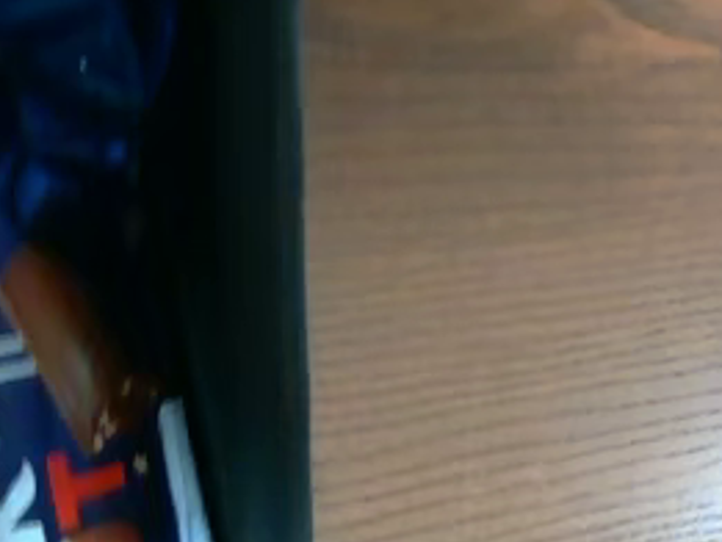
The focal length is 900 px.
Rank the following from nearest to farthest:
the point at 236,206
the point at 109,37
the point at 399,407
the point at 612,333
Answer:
the point at 109,37, the point at 236,206, the point at 399,407, the point at 612,333

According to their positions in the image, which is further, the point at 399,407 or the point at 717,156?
the point at 717,156

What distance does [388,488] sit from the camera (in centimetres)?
19.3

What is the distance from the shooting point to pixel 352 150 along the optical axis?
17.9 centimetres

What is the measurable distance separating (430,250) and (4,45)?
0.10m

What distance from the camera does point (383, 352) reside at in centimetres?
18.8

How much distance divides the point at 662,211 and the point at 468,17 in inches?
2.69

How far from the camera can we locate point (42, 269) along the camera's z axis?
98 millimetres

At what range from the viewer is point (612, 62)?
0.20 m

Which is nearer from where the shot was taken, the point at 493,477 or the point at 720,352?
the point at 493,477

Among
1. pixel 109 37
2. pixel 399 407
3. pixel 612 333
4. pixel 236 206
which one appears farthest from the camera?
pixel 612 333

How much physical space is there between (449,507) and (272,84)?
0.10 m

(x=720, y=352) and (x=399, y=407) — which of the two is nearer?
(x=399, y=407)

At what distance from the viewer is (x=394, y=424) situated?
0.629 ft

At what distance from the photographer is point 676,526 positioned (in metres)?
0.23

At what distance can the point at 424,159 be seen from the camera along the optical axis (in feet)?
0.61

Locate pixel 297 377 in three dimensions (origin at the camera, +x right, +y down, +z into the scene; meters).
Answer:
(-0.013, 0.022, 0.182)

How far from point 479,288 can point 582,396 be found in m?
0.04

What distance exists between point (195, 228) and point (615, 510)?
130mm

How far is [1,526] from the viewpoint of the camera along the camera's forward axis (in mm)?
95

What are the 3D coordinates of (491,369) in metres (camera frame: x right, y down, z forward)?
(0.029, 0.022, 0.200)

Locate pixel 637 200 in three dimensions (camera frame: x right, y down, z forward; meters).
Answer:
(0.065, -0.016, 0.211)

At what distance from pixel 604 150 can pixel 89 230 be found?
0.439ft
